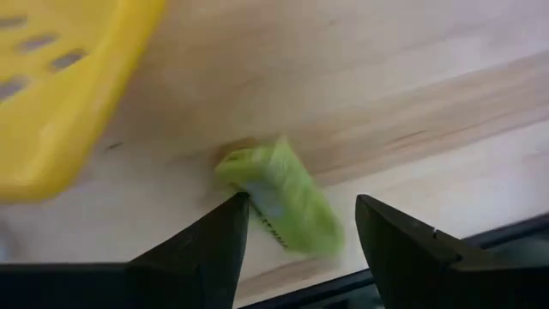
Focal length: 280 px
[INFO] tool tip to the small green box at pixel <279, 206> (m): 0.009
